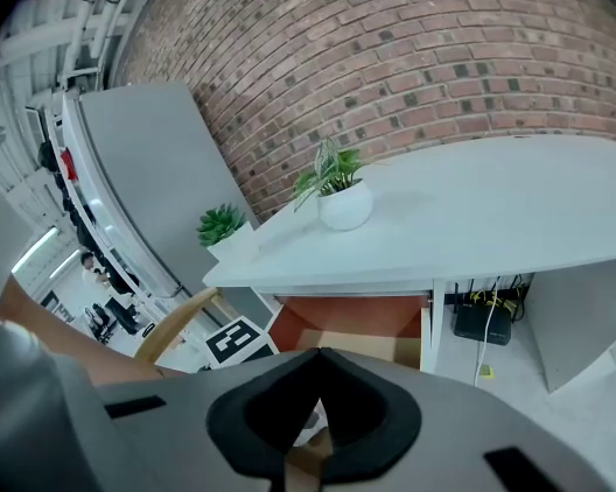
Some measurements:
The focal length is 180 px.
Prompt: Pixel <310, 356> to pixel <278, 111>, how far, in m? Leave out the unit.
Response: 0.832

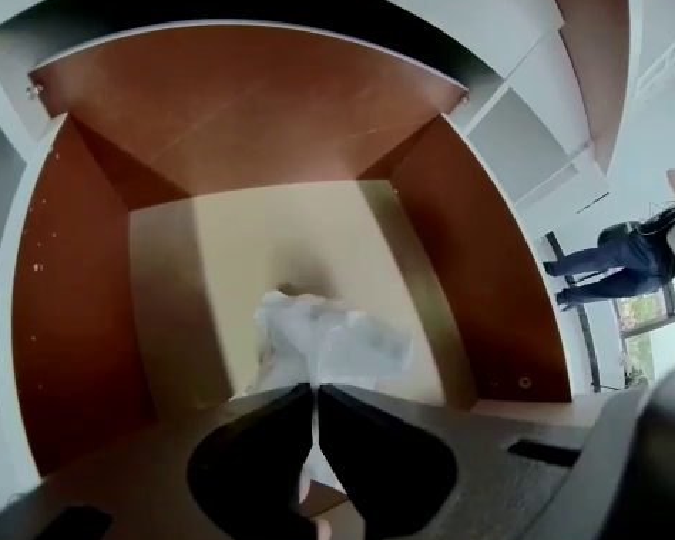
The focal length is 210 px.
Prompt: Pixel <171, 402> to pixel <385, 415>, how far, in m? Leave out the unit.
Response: 0.138

